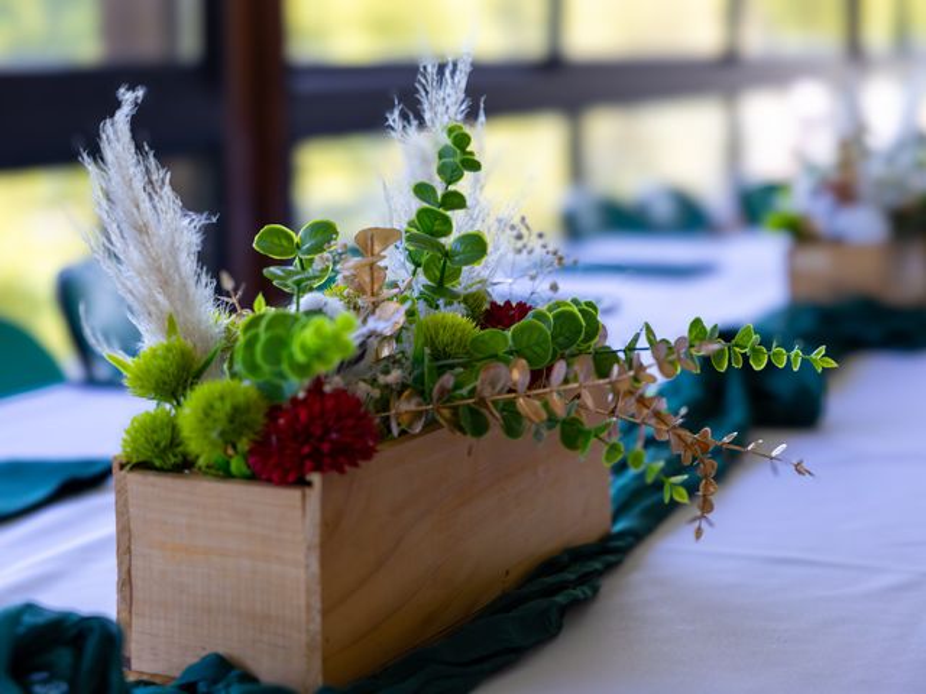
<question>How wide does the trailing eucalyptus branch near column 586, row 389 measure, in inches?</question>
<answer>4.1 inches, roughly.</answer>
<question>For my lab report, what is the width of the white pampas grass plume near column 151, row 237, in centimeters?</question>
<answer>Approximately 9.1 centimeters.</answer>
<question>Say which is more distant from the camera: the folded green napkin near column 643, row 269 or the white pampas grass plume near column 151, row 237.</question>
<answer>The folded green napkin is the farther one.</answer>
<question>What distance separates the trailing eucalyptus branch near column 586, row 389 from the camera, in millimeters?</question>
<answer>1809 millimeters, roughly.</answer>
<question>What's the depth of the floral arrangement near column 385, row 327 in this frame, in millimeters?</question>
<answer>I'd estimate 1670 millimeters.</answer>
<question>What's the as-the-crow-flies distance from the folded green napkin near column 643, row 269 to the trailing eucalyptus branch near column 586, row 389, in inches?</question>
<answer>Around 81.6 inches.</answer>
